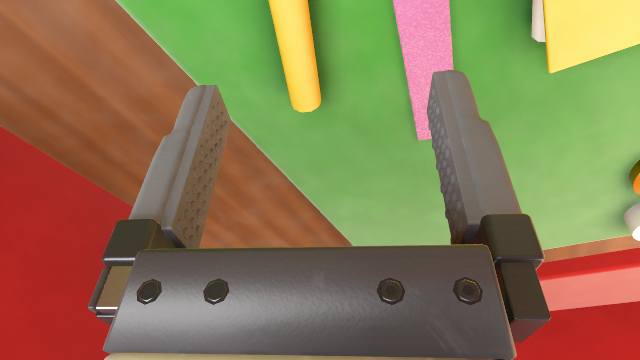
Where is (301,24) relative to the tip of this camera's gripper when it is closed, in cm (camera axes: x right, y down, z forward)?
(-1.5, -8.6, 14.9)

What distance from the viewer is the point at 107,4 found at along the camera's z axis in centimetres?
31.8

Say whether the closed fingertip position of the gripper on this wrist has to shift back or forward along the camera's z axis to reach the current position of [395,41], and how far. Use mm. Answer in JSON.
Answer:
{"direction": "forward", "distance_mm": 184}

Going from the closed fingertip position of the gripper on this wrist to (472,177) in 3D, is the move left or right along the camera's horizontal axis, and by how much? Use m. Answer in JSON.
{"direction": "right", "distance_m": 0.035}

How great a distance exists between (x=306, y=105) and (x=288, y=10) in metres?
0.088

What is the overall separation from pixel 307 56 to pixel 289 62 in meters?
0.015

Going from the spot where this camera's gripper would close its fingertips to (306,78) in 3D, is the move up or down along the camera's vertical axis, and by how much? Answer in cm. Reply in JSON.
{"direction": "up", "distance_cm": 5.6}

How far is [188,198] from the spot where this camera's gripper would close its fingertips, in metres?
0.056

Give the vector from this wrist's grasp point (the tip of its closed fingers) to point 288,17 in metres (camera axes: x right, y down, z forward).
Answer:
(-0.024, -0.088, 0.142)

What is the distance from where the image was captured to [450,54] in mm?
315

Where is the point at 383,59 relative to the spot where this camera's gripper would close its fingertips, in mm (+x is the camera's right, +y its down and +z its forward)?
(54, -76, 198)

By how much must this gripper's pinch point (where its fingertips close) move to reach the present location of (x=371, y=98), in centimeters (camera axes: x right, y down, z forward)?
(4.8, -5.0, 23.3)

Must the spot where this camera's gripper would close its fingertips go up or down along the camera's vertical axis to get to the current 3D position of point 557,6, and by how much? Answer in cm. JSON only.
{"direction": "up", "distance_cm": 8.8}

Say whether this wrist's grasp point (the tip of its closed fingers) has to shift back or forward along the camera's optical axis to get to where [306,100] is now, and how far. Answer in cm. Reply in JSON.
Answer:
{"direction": "forward", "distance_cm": 20.3}

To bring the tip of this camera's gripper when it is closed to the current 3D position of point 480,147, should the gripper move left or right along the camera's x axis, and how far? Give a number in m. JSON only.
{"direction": "right", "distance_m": 0.039}

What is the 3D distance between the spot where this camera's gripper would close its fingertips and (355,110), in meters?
0.252

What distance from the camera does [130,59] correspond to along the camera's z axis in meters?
0.361

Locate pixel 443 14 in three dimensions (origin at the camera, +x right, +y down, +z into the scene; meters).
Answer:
(0.094, -0.126, 0.288)

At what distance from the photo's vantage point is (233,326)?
6.5cm
